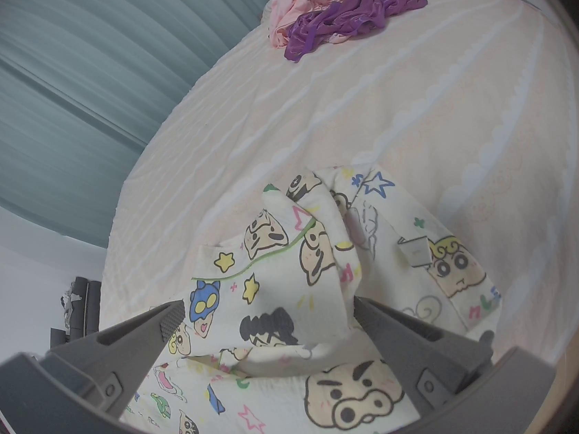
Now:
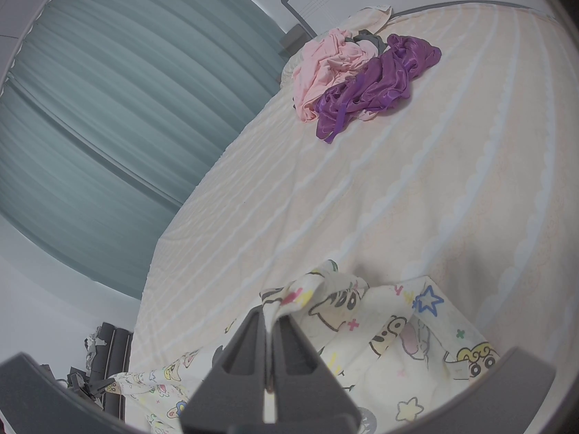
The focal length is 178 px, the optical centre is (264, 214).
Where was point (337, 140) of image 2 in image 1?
[303, 59]
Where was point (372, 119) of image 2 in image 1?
[341, 42]
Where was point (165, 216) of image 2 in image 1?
[130, 158]
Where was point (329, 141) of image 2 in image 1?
[296, 61]
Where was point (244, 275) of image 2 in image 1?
[198, 187]
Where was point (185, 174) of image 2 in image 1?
[151, 113]
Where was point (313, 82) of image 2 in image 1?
[290, 9]
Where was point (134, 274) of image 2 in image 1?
[102, 223]
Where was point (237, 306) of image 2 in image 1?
[189, 218]
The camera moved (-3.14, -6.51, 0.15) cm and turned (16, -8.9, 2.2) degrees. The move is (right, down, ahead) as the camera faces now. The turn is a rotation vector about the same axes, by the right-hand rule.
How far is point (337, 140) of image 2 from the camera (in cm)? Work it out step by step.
Same point in image 1: (303, 59)
Lens distortion: too large to triangulate
Depth ≈ 31.1 cm
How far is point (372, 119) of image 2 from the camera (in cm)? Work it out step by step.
Same point in image 1: (341, 42)
Lens distortion: too large to triangulate
Depth ≈ 26.9 cm
